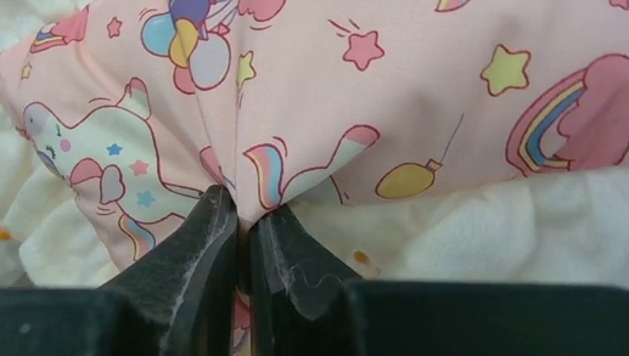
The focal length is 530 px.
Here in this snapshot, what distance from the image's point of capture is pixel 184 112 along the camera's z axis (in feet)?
0.46

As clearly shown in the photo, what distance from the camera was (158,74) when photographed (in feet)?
0.47

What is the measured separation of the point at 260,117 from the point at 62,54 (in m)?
0.08

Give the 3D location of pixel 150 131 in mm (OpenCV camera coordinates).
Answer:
(-48, -13, 149)

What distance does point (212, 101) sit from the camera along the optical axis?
0.13 metres

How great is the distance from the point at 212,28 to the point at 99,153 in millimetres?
52

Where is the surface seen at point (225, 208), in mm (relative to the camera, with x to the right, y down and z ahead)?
(-21, 7, 124)

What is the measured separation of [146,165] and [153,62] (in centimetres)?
3.0

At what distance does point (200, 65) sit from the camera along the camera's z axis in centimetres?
13.7

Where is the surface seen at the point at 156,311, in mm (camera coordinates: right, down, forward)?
(-20, 17, 66)

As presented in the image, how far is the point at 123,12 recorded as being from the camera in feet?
0.50

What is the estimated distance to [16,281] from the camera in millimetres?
369

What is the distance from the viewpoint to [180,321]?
2.41 inches

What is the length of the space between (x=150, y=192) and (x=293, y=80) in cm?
5.8

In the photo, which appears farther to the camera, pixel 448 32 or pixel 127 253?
pixel 127 253

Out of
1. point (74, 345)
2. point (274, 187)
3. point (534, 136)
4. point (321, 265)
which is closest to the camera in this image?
point (74, 345)

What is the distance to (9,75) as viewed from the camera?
0.17 m

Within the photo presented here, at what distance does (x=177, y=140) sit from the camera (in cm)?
14.6

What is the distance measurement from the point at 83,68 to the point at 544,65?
12.9 cm

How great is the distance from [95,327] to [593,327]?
0.105ft

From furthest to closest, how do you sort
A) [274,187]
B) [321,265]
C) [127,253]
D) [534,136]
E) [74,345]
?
[127,253], [534,136], [274,187], [321,265], [74,345]

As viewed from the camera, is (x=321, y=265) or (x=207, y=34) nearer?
(x=321, y=265)

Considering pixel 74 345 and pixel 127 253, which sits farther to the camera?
pixel 127 253
